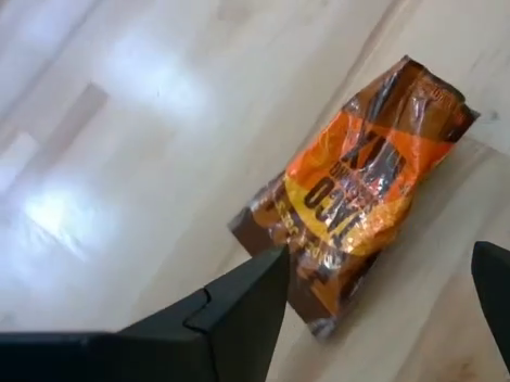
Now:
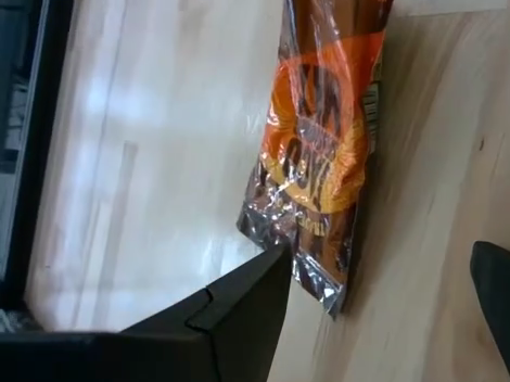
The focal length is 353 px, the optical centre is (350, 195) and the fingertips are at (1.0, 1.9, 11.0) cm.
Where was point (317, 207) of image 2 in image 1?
[335, 243]
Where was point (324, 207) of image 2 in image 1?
[346, 247]
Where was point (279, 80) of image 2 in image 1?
[334, 125]
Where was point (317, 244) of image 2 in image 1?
[323, 274]
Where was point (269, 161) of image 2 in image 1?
[292, 184]
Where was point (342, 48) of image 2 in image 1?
[419, 143]
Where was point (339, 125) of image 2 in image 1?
[386, 191]
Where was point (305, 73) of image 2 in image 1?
[369, 137]
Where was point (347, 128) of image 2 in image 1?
[396, 198]
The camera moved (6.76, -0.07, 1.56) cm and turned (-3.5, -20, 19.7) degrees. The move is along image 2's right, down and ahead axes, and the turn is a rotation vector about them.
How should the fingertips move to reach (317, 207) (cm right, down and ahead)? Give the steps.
Match in image 1: (335, 243)
Lens distortion: small
Corrected for the turn = (335, 243) rotated by (3.5, 20, -19.7) degrees = (474, 204)
Disparity in x = 474 - 317 = 157 px
Pixels from centre = 474 - 350 = 124 px
Depth = (focal length * move right - pixels from centre * move ahead) / disparity = (353 * 6.76 - 124 * 1.56) / 157 = (2386.28 - 193.44) / 157 = 2192.84 / 157 = 14.0 cm
Right of the camera = (x - centre x) * depth / focal length = (317 - 350) * 14.0 / 353 = -1.3 cm
Down from the camera = (y - centre y) * depth / focal length = (207 - 195) * 14.0 / 353 = 0.5 cm
From the fingertips = (right, down, depth) - fingertips = (-1.3, 0.5, 14.0) - (1.0, 1.9, 11.0) = (-2.3, -1.4, 3.0) cm
Between the fingers? no
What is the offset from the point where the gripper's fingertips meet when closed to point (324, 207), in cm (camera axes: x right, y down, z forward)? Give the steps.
Match in image 1: (346, 247)
Lens distortion: small
Corrected for the turn = (346, 247) rotated by (3.5, 20, -19.7) degrees = (487, 204)
Disparity in x = 487 - 324 = 163 px
Pixels from centre = 487 - 350 = 137 px
Depth = (focal length * move right - pixels from centre * move ahead) / disparity = (353 * 6.76 - 137 * 1.56) / 163 = (2386.28 - 213.72) / 163 = 2172.56 / 163 = 13.3 cm
Right of the camera = (x - centre x) * depth / focal length = (324 - 350) * 13.3 / 353 = -1.0 cm
Down from the camera = (y - centre y) * depth / focal length = (207 - 195) * 13.3 / 353 = 0.5 cm
From the fingertips = (right, down, depth) - fingertips = (-1.0, 0.5, 13.3) - (1.0, 1.9, 11.0) = (-2.0, -1.4, 2.3) cm
Between the fingers? no
